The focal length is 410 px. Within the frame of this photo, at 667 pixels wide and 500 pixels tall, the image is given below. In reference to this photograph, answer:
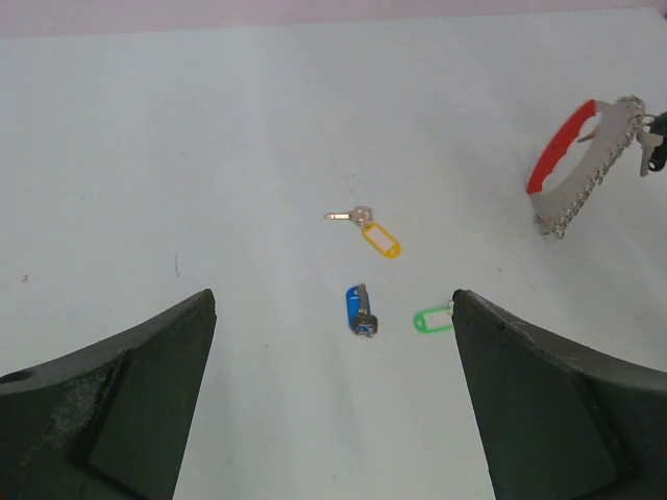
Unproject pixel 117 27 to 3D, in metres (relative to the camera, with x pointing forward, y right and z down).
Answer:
(0.558, -0.305, -0.313)

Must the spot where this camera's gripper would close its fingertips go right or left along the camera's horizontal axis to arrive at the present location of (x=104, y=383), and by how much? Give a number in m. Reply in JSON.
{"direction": "left", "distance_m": 0.044}

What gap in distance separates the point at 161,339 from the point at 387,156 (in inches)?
17.20

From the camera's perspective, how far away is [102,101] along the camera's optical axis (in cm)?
50.2

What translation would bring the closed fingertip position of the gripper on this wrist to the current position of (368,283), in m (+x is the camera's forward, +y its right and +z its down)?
(0.266, 0.034, 0.013)

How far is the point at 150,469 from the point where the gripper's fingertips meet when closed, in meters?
0.076

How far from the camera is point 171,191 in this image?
44.7 cm

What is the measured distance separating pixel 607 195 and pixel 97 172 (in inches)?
24.01

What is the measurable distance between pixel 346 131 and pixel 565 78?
14.53 inches

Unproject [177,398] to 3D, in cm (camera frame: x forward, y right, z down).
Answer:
(11.5, -4.5, 4.1)

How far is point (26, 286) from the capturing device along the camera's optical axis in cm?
37.7

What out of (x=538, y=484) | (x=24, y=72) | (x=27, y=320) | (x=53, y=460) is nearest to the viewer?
(x=53, y=460)

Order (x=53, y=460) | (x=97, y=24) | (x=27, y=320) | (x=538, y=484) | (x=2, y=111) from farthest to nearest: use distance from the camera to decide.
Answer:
(x=97, y=24) > (x=2, y=111) > (x=27, y=320) > (x=538, y=484) > (x=53, y=460)

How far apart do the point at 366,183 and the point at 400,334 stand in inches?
7.27

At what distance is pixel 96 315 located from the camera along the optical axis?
1.218 ft

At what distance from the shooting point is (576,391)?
0.074m

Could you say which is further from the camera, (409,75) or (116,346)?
(409,75)

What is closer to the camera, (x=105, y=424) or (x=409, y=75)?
(x=105, y=424)

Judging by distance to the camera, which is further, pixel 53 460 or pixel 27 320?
pixel 27 320

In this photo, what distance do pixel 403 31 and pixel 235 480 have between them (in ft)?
2.105

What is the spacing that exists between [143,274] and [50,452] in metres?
0.360

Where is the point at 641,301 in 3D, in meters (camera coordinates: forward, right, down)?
(0.436, 0.330, 0.052)

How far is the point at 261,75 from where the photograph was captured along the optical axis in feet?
1.818

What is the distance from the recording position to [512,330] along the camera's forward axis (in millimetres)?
105

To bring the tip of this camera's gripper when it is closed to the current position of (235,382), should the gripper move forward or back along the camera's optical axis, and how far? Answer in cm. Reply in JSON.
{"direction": "forward", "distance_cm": 20.5}

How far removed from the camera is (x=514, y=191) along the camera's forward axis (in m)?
0.496

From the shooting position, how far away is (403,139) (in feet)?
1.711
